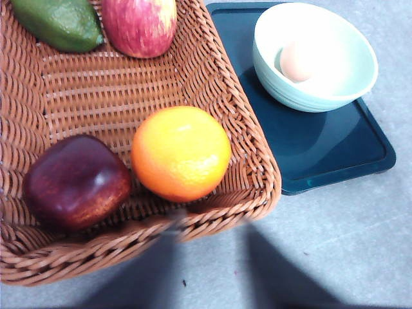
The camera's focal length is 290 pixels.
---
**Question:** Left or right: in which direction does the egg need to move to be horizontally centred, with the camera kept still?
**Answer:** left

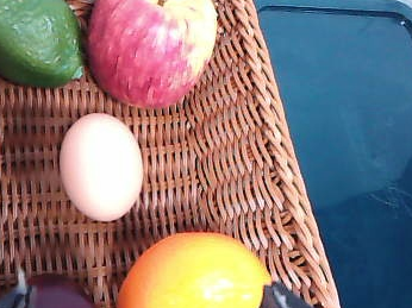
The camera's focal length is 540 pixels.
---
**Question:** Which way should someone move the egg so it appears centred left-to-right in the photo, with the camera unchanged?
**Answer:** right

